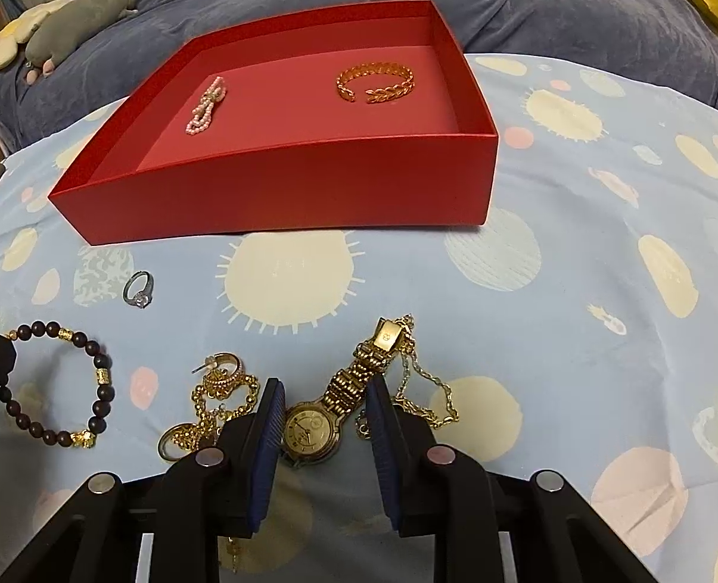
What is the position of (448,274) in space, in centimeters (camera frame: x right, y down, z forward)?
(3.9, -0.7, 15.4)

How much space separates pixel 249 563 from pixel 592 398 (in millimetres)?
139

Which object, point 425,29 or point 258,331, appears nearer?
point 258,331

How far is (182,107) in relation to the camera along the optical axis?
0.913ft

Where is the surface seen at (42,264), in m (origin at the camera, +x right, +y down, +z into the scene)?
(-0.227, -0.020, 0.191)

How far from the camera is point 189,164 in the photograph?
0.14 meters

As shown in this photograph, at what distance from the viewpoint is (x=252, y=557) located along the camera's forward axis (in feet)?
0.32

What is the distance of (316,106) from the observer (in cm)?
23.8

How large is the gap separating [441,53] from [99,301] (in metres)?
0.29

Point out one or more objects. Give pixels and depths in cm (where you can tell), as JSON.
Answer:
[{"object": "dark bead bracelet", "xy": [103, 382]}, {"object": "gold cuff bracelet", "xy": [375, 80]}, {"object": "silver ring", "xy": [140, 290]}, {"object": "red box", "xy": [300, 192], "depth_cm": 15.2}, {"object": "gold watch", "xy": [317, 424], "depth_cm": 12.1}]

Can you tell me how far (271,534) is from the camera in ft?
0.34

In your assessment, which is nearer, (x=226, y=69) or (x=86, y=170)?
(x=86, y=170)

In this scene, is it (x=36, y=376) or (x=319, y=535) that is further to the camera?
(x=36, y=376)

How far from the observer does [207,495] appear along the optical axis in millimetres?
63

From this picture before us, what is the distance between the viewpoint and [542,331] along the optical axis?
0.14m

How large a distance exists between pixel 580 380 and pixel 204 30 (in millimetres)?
862

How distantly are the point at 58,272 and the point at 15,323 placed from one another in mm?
50

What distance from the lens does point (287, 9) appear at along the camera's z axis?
1.851 feet
